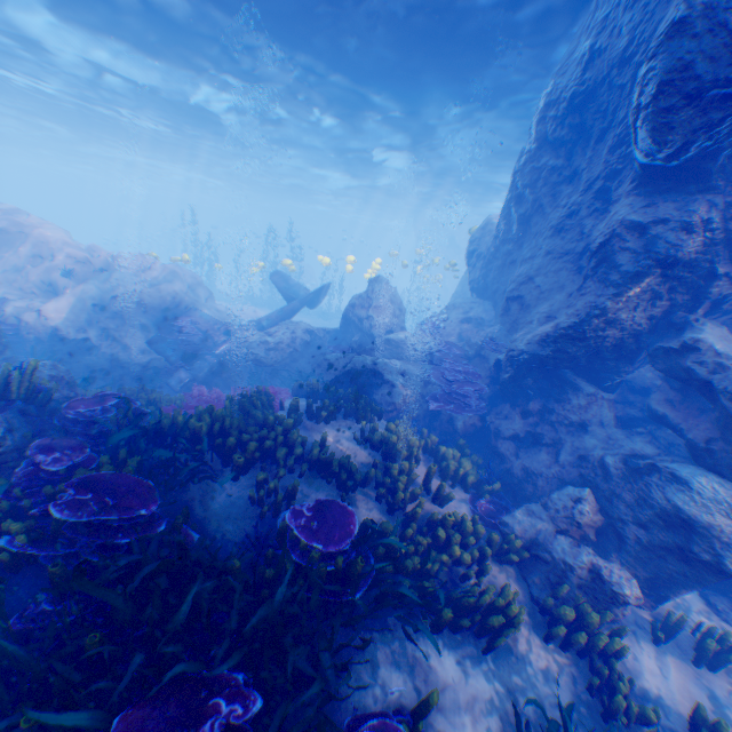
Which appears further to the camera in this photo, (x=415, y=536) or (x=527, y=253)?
(x=527, y=253)

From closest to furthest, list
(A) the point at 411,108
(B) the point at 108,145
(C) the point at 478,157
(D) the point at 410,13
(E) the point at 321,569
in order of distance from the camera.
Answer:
(E) the point at 321,569 < (D) the point at 410,13 < (A) the point at 411,108 < (C) the point at 478,157 < (B) the point at 108,145

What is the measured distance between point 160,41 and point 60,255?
31.7 ft

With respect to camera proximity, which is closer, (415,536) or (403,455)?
(415,536)

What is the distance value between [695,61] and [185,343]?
15.9 metres

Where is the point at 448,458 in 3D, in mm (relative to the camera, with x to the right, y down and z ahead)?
(1880, 2087, 8297)

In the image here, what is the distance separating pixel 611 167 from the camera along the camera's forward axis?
8.44m

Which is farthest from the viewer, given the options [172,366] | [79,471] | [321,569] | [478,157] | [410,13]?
[478,157]

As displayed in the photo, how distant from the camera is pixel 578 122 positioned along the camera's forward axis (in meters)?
9.34

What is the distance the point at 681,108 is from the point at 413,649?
345 inches

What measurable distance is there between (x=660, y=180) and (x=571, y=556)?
7138 mm

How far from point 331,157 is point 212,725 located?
30.6 m

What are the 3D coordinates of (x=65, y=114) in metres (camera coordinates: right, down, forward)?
(-22.29, -18.64, 27.17)

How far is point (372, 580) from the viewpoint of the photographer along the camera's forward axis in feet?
18.1

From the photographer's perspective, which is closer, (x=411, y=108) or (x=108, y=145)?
(x=411, y=108)

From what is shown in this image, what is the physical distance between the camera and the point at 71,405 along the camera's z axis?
6730 millimetres

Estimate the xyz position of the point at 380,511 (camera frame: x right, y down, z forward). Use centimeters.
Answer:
(27, 275, 689)

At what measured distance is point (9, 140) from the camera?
41.1 m

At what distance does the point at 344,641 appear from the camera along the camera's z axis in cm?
473

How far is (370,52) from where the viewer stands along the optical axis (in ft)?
42.4

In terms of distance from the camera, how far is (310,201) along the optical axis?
173 feet

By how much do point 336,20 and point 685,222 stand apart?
1166 cm

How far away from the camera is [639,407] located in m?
8.96
